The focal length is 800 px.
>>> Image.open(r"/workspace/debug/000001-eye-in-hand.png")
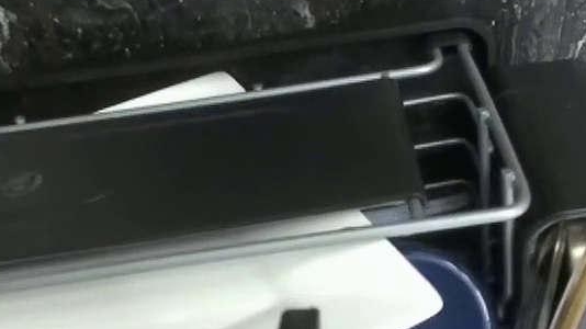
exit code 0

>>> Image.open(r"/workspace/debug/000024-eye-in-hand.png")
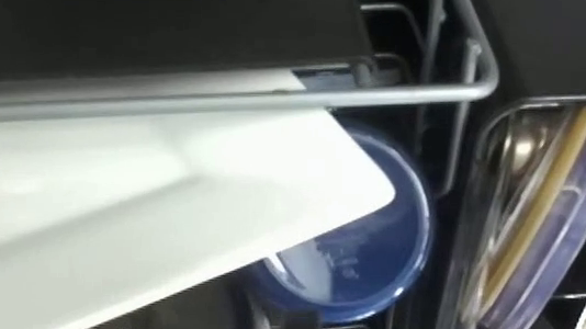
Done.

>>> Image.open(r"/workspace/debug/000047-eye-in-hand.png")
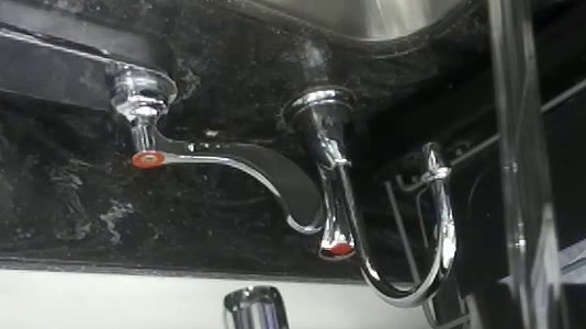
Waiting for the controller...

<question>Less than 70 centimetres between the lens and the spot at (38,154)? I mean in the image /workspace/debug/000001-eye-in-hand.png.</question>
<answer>Yes</answer>
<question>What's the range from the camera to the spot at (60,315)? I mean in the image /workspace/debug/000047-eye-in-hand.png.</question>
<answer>That's 46.9 centimetres.</answer>
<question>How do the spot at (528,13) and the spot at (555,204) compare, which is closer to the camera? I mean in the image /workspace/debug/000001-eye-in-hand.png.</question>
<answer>The spot at (555,204) is the nearer one.</answer>
